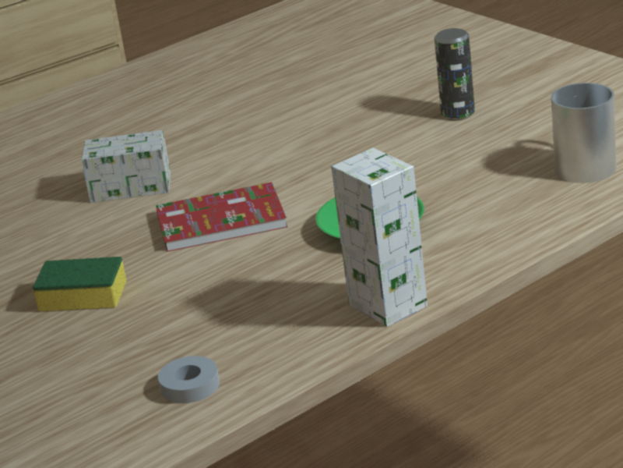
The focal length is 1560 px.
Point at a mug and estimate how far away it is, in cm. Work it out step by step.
Location: (584, 132)
Endpoints: (582, 82), (585, 182)
Size in pixels = sqrt((585 - 582)**2 + (182 - 82)**2) = 100 px
Physical size ~ 14.3 cm
Distance = focal length * physical size / size in pixels = 1560 * 14.3 / 100 = 223.1 cm
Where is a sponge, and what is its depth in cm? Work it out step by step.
Location: (79, 284)
Endpoints: (33, 286), (125, 281)
Size in pixels = sqrt((125 - 33)**2 + (286 - 281)**2) = 92 px
Physical size ~ 12.2 cm
Distance = focal length * physical size / size in pixels = 1560 * 12.2 / 92 = 206.9 cm
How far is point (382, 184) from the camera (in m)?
1.833
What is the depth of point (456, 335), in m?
3.460
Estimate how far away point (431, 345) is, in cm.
343.7
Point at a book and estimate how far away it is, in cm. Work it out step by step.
Location: (220, 216)
Endpoints: (161, 228), (280, 204)
Size in pixels = sqrt((280 - 161)**2 + (228 - 204)**2) = 121 px
Physical size ~ 17.0 cm
Distance = focal length * physical size / size in pixels = 1560 * 17.0 / 121 = 219.2 cm
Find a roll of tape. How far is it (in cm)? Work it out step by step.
Location: (188, 388)
Endpoints: (160, 385), (217, 373)
Size in pixels = sqrt((217 - 160)**2 + (385 - 373)**2) = 58 px
Physical size ~ 6.8 cm
Distance = focal length * physical size / size in pixels = 1560 * 6.8 / 58 = 182.9 cm
